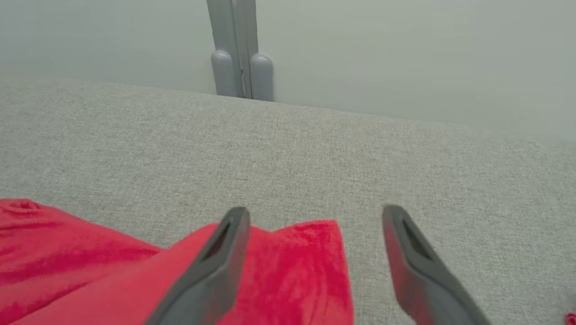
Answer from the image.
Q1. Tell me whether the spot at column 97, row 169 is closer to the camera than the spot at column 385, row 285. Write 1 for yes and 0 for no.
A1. 0

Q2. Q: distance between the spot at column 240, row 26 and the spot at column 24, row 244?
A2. A string stretched from the spot at column 240, row 26 to the spot at column 24, row 244 would measure 47.3 cm.

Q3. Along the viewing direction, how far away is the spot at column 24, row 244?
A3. The camera is separated from the spot at column 24, row 244 by 19.1 cm.

